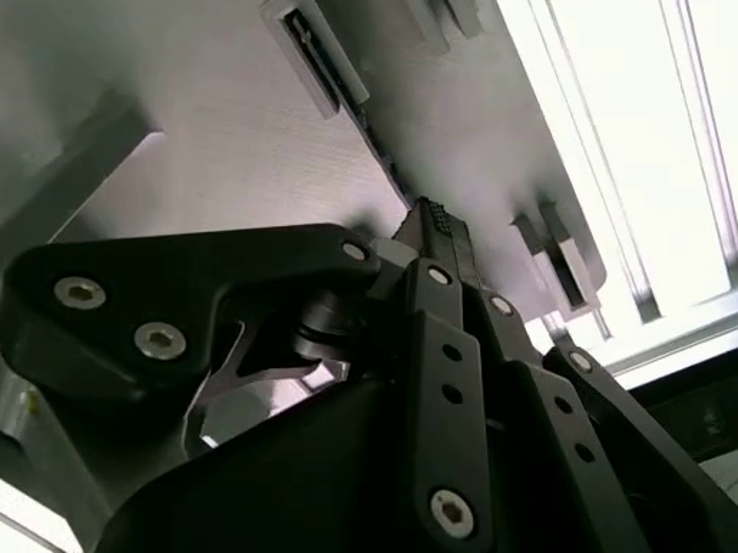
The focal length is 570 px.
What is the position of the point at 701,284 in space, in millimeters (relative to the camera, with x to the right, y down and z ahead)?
(143, 3, 237)

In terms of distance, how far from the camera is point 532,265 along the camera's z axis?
22.3cm

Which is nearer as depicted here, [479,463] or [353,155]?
[479,463]

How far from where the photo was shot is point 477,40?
6.89 inches

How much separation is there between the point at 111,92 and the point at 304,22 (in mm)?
73

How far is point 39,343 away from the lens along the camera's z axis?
7.3 cm

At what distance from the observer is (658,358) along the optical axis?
0.858 feet

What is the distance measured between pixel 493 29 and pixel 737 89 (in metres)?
0.091

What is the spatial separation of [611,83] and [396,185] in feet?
0.266

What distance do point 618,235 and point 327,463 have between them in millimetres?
187

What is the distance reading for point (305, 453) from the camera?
74mm

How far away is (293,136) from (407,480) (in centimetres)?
14.7

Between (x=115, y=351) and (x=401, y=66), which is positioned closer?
(x=115, y=351)

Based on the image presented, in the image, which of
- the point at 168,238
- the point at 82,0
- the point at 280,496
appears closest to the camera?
the point at 280,496

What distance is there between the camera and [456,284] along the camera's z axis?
12.6 cm

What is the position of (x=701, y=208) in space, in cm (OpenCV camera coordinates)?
(13.0, -2.7, 21.6)

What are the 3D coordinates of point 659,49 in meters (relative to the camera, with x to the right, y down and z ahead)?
(0.097, -0.076, 0.183)

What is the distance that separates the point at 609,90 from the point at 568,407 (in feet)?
0.446

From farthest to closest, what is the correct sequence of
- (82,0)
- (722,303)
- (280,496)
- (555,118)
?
(722,303) > (555,118) > (82,0) > (280,496)

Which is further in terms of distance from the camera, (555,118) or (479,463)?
(555,118)

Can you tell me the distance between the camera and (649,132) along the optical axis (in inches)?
7.80

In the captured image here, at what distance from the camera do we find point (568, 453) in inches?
3.27

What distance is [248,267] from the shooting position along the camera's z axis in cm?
9.9
